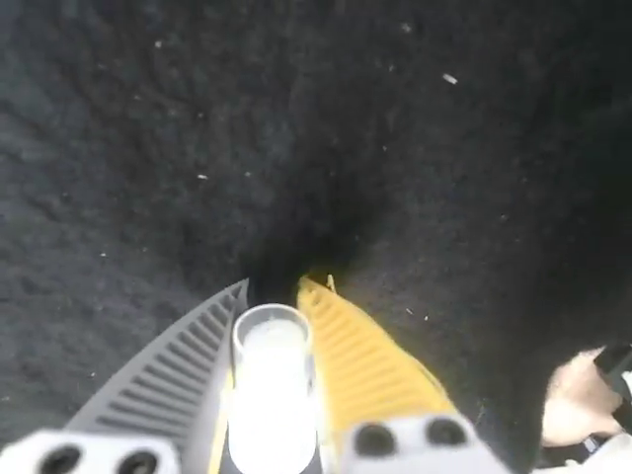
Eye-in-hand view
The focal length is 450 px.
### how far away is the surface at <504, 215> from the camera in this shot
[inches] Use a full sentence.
The distance from the camera to the surface at <504, 215> is 4.8 inches.

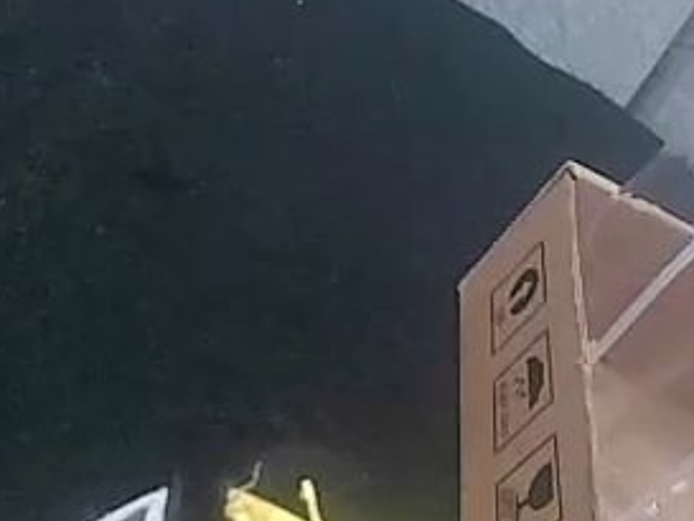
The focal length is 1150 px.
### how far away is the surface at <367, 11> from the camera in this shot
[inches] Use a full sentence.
The distance from the camera to the surface at <367, 11> is 16.4 inches.

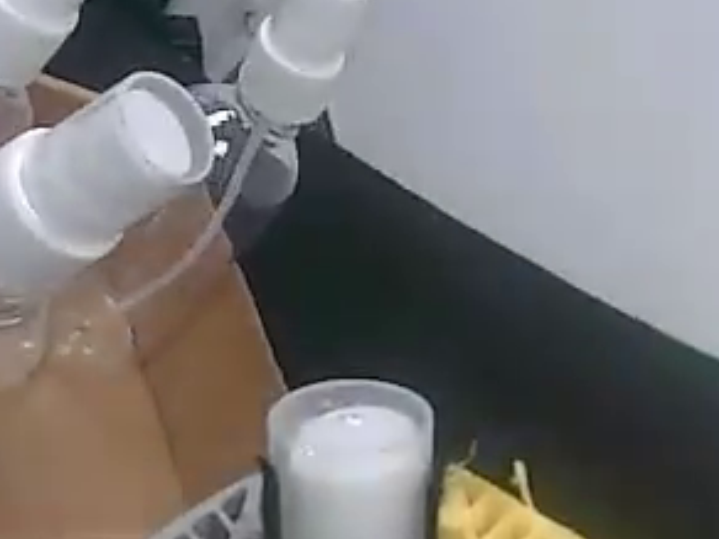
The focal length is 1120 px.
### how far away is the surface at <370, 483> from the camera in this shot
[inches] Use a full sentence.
The distance from the camera to the surface at <370, 483> is 4.8 inches.

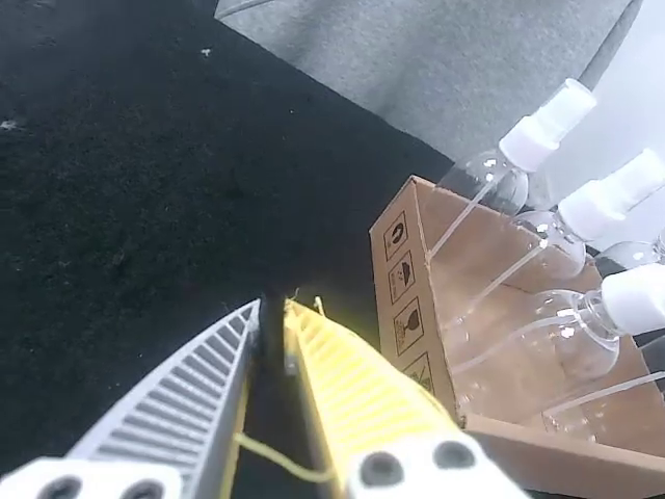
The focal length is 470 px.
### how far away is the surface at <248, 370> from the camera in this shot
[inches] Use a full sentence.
The distance from the camera to the surface at <248, 370> is 4.4 inches.

